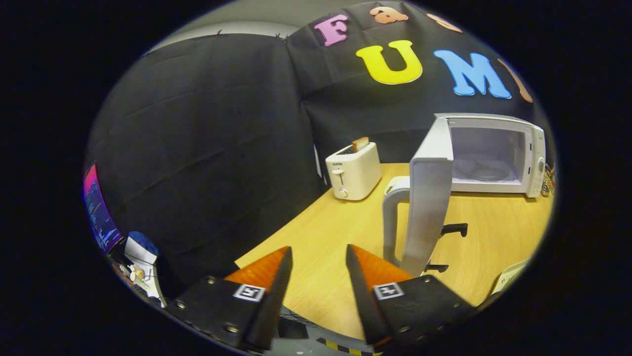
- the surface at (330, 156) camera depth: 51 centimetres
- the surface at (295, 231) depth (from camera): 45 centimetres
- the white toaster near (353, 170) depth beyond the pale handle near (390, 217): 31 centimetres
